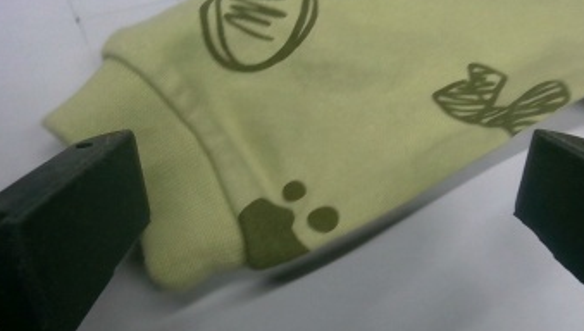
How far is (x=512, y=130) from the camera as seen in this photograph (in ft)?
0.401

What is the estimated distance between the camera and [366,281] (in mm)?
101

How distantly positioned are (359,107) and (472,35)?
6.0cm

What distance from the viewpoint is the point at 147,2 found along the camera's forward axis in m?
0.122

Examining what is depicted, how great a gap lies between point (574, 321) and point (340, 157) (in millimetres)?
85

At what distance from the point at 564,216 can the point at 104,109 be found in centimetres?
10.3

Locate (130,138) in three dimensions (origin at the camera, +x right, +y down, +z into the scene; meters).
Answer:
(-0.033, -0.006, 0.079)

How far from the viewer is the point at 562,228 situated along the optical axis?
0.229 feet

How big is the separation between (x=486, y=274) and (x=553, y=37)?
0.345ft

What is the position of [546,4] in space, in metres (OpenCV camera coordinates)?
(0.108, -0.068, 0.152)

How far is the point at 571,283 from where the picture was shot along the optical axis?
109 millimetres

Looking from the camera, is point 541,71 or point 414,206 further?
point 541,71

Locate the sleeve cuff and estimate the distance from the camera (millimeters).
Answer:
(181, 211), 92 millimeters

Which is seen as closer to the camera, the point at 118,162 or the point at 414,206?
the point at 118,162

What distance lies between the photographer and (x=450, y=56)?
0.133m

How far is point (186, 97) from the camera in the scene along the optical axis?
10.8 cm

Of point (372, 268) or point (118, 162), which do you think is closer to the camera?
point (118, 162)

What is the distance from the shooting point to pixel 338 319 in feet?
0.316
